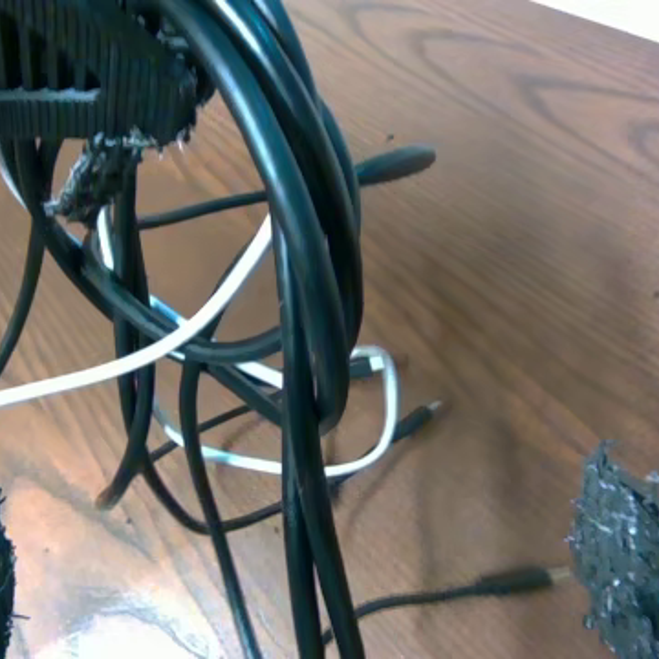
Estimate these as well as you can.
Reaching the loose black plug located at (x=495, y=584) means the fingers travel ten centimetres right, fifteen centimetres down and thirteen centimetres forward.
